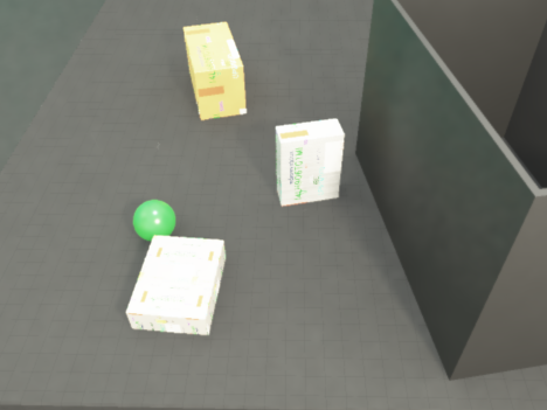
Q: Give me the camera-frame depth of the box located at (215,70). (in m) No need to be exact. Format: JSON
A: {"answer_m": 0.65}
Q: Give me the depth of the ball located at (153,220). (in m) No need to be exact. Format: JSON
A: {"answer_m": 0.52}
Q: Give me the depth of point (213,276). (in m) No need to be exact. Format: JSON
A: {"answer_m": 0.49}
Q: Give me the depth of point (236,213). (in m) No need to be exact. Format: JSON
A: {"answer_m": 0.58}
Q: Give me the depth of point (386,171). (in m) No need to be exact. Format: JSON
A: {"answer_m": 0.54}
